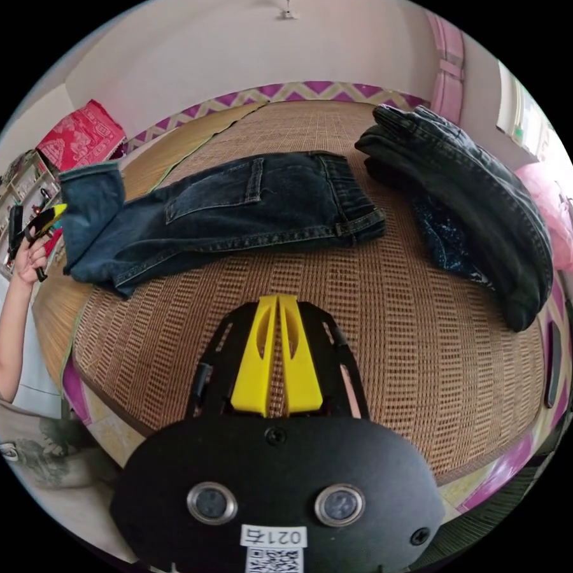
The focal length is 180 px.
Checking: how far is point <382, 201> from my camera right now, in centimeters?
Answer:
38.3 centimeters from the camera.
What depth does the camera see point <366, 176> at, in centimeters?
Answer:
Point <366, 176> sits about 44.1 centimeters away.
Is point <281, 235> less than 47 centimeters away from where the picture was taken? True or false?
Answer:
True.
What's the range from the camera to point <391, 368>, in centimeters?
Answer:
22.3 centimeters, roughly.
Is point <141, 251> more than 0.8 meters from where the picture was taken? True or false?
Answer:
False.
